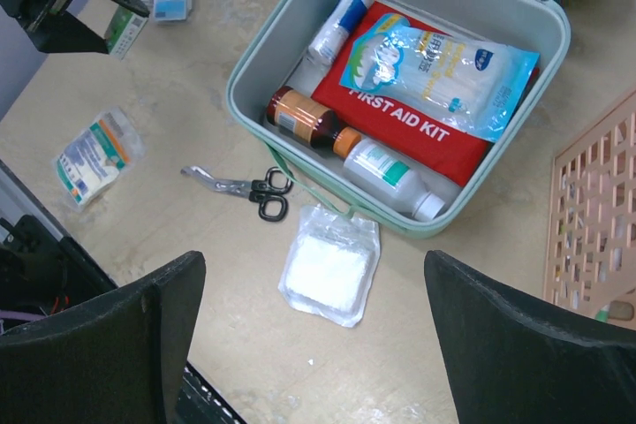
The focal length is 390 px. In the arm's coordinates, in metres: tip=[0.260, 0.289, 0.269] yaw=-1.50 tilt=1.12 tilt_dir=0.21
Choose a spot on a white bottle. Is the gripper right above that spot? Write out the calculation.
White bottle: pixel (390, 177)
Going straight down, the gripper lands at: (383, 282)
Offset right in the picture ≈ 0.015 m
Offset up in the picture ≈ 0.093 m
Picture right, in the arm's axes = (cos(yaw), sin(yaw)) = (cos(-1.50), sin(-1.50)) = (0.071, -0.997)
Picture up, in the arm's axes = (-sin(yaw), cos(yaw)) = (0.997, 0.071)
Move = offset right × picture right + offset up × picture up = 0.015 × (0.071, -0.997) + 0.093 × (0.997, 0.071) = (0.094, -0.008) m
Goal = tip + move = (0.260, 0.289) + (0.094, -0.008) = (0.354, 0.281) m
Length of the move = √(0.094² + (-0.008)²) = 0.094 m
Lined up (within 0.02 m)? 0.094 ≥ 0.02, so no
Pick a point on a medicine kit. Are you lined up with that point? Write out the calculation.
Medicine kit: pixel (396, 225)
Going straight down, the gripper lands at: (383, 282)
Offset right in the picture ≈ 0.018 m
Offset up in the picture ≈ 0.046 m
Picture right, in the arm's axes = (cos(yaw), sin(yaw)) = (cos(-1.50), sin(-1.50)) = (0.071, -0.997)
Picture up, in the arm's axes = (-sin(yaw), cos(yaw)) = (0.997, 0.071)
Move = offset right × picture right + offset up × picture up = 0.018 × (0.071, -0.997) + 0.046 × (0.997, 0.071) = (0.047, -0.015) m
Goal = tip + move = (0.260, 0.289) + (0.047, -0.015) = (0.307, 0.274) m
Length of the move = √(0.047² + (-0.015)²) = 0.049 m
Lined up (within 0.02 m)? 0.049 ≥ 0.02, so no
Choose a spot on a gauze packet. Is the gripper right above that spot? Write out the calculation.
Gauze packet: pixel (332, 269)
Going straight down, the gripper lands at: (383, 282)
Offset right in the picture ≈ -0.050 m
Offset up in the picture ≈ 0.012 m
Picture right, in the arm's axes = (cos(yaw), sin(yaw)) = (cos(-1.50), sin(-1.50)) = (0.071, -0.997)
Picture up, in the arm's axes = (-sin(yaw), cos(yaw)) = (0.997, 0.071)
Move = offset right × picture right + offset up × picture up = -0.050 × (0.071, -0.997) + 0.012 × (0.997, 0.071) = (0.008, 0.051) m
Goal = tip + move = (0.260, 0.289) + (0.008, 0.051) = (0.268, 0.340) m
Length of the move = √(0.008² + 0.051²) = 0.052 m
Lined up (within 0.02 m)? 0.052 ≥ 0.02, so no
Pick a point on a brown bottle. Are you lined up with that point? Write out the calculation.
Brown bottle: pixel (303, 115)
Going straight down, the gripper lands at: (383, 282)
Offset right in the picture ≈ -0.070 m
Offset up in the picture ≈ 0.164 m
Picture right, in the arm's axes = (cos(yaw), sin(yaw)) = (cos(-1.50), sin(-1.50)) = (0.071, -0.997)
Picture up, in the arm's axes = (-sin(yaw), cos(yaw)) = (0.997, 0.071)
Move = offset right × picture right + offset up × picture up = -0.070 × (0.071, -0.997) + 0.164 × (0.997, 0.071) = (0.159, 0.081) m
Goal = tip + move = (0.260, 0.289) + (0.159, 0.081) = (0.419, 0.370) m
Length of the move = √(0.159² + 0.081²) = 0.178 m
Lined up (within 0.02 m)? 0.178 ≥ 0.02, so no
